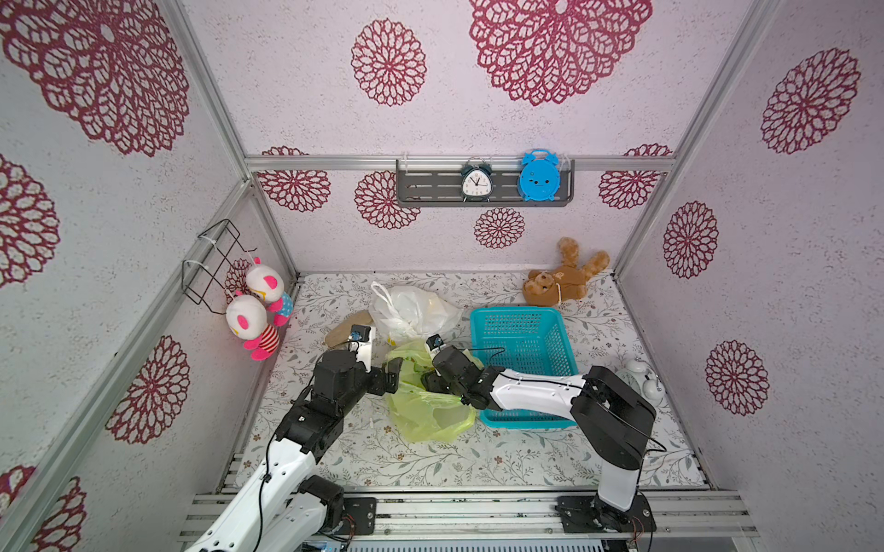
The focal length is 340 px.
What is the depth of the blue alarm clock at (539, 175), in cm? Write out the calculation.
Endpoints: (518, 175), (560, 175)
Physical size ≈ 11.2 cm
Apparent size = 560 − 518 = 42 px
Depth = focal length × physical size / apparent size = 340 × 11.2 / 42 = 90.7 cm
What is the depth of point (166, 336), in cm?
70.5
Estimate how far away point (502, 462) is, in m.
0.83
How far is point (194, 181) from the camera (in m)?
0.78
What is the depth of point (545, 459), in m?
0.84
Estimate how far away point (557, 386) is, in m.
0.55
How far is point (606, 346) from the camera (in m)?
1.04
